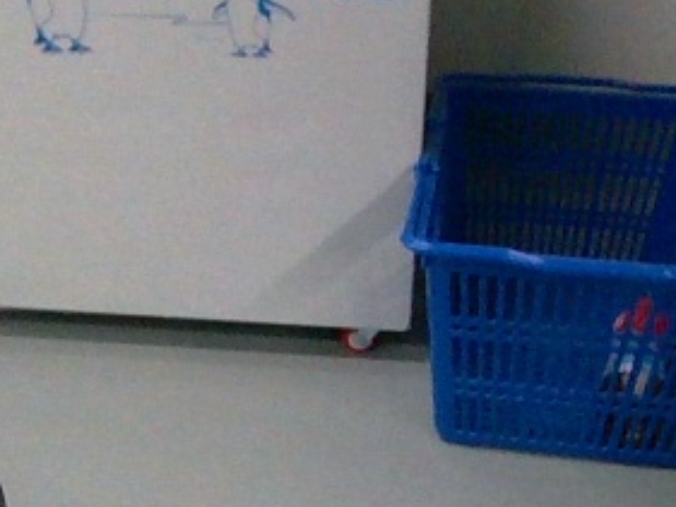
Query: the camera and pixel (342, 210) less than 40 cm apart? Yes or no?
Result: No.
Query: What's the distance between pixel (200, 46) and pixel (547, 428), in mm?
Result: Roughly 497 mm in a straight line.
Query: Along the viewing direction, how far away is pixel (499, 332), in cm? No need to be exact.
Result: Depth: 89 cm.
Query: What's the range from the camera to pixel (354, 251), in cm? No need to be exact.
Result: Roughly 100 cm.
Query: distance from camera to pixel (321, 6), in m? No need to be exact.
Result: Around 0.88 m.
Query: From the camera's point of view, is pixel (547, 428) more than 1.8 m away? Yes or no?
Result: No.
